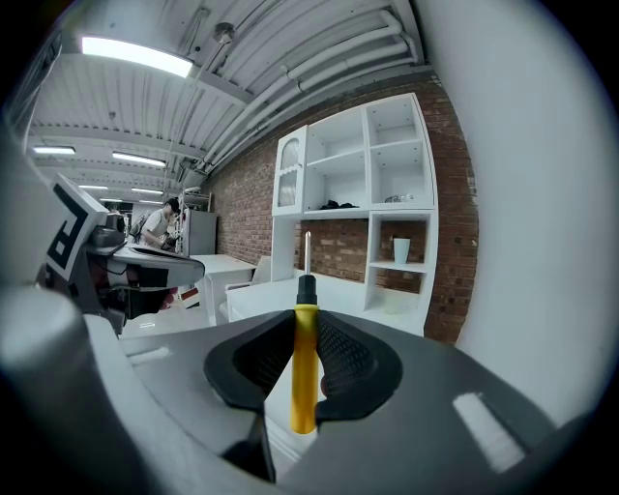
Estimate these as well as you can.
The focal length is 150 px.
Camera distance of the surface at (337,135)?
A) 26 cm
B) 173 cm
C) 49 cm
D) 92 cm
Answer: D)
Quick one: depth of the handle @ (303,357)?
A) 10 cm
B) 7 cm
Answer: A)
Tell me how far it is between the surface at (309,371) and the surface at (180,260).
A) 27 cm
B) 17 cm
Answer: B)
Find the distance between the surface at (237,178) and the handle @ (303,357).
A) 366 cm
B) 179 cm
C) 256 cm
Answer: C)
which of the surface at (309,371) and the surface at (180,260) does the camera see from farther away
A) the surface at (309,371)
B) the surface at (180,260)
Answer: B)
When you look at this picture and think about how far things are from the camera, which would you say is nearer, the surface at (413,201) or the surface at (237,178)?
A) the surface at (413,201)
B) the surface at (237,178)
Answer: A)
